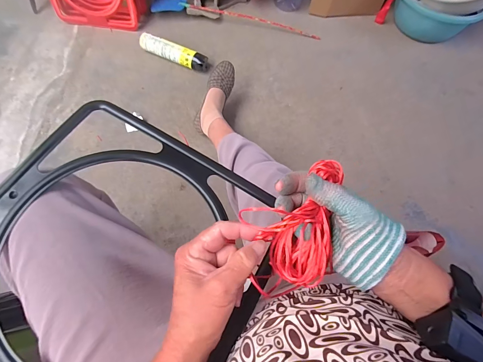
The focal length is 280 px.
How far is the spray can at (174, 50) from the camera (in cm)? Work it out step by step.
Opposite edges: (139, 38), (209, 67)
Physical size ≈ 29.0 cm
Size in pixels = sqrt((209 - 139)^2 + (67 - 38)^2) = 76 px
Distance from the camera = focal length * physical size / size in pixels = 280 * 29.0 / 76 = 106.8 cm
